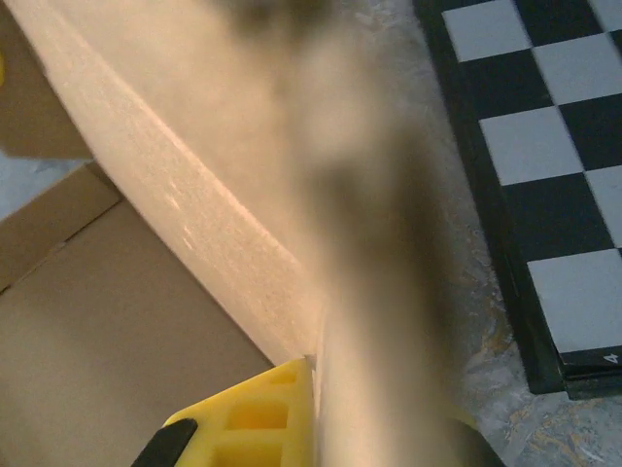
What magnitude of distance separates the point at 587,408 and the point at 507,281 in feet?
0.23

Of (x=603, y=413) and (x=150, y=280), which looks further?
(x=150, y=280)

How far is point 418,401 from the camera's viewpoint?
0.07 m

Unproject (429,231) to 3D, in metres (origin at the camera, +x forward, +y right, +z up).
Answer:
(0.227, 0.070, 0.002)

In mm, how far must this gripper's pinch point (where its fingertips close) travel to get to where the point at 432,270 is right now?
144

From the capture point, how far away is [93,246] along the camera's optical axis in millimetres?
253

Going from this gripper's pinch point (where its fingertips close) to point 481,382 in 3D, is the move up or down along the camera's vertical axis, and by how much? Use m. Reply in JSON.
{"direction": "down", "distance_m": 0.042}

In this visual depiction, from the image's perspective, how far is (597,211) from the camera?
0.582 ft

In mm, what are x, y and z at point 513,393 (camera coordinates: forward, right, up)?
(193, 103, -82)

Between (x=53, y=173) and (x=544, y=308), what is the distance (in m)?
0.33

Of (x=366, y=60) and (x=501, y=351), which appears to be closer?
(x=501, y=351)

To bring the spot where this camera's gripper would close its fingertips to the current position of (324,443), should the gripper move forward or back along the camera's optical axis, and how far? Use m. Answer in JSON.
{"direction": "back", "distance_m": 0.034}

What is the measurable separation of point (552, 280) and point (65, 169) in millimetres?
321

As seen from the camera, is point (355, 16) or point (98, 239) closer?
point (98, 239)

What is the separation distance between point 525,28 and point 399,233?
137mm

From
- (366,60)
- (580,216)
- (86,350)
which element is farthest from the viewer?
(366,60)

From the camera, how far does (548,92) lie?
0.20 m

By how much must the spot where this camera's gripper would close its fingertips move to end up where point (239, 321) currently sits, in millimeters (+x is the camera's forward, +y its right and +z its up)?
(115, -41, -13)

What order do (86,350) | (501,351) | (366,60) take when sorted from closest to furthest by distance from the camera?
1. (501,351)
2. (86,350)
3. (366,60)

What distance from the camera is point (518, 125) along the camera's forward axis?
0.20 meters

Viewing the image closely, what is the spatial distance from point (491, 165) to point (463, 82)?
54mm

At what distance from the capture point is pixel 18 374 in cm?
22.7

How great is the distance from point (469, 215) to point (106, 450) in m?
0.24

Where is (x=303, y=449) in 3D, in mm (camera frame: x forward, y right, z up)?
(55, -1, -32)

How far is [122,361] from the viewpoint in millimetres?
223

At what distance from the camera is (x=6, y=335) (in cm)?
23.6

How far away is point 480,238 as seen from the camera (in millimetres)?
221
